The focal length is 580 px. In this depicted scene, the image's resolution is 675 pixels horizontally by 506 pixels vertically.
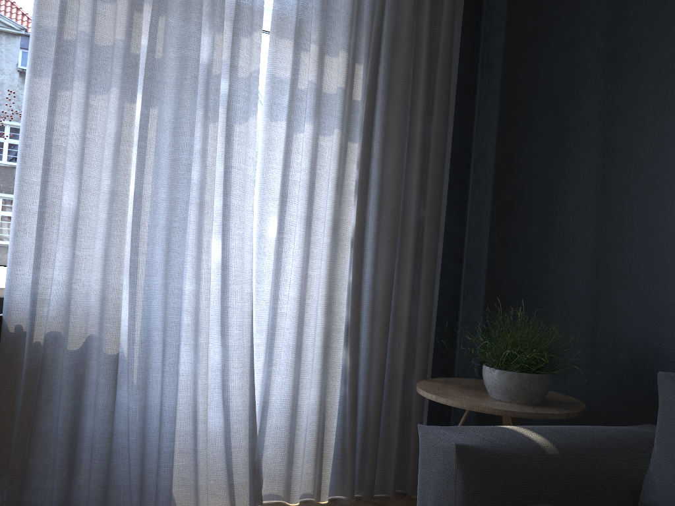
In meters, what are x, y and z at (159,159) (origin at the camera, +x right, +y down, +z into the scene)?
(-0.70, -0.40, 2.29)

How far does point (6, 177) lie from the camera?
245 centimetres

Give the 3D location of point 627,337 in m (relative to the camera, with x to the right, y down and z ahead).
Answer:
(1.04, 0.27, 2.09)

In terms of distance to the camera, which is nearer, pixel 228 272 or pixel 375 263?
pixel 228 272

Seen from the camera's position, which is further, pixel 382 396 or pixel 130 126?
pixel 382 396

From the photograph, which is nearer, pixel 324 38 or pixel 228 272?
pixel 228 272

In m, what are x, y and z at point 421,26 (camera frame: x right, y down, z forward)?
(0.39, -1.10, 2.72)

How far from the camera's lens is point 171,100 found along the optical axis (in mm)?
2322

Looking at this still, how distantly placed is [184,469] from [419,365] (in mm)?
1119

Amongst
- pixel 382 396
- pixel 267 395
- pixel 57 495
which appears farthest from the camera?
pixel 382 396

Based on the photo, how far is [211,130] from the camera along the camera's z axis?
231 cm

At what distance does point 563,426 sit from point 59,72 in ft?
6.83

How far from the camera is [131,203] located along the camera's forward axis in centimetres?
226

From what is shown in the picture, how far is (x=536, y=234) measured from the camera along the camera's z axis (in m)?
2.57

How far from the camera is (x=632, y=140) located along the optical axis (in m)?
2.14

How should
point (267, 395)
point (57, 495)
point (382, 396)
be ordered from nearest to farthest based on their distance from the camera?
1. point (57, 495)
2. point (267, 395)
3. point (382, 396)

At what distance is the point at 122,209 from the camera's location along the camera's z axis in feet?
7.25

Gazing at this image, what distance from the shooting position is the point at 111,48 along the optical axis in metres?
2.21

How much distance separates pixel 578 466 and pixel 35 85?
7.17ft

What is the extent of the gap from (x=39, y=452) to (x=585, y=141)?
7.93ft

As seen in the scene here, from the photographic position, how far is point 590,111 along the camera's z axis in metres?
2.35

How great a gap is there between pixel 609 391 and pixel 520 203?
0.93m

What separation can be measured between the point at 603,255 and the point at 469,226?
0.90 metres
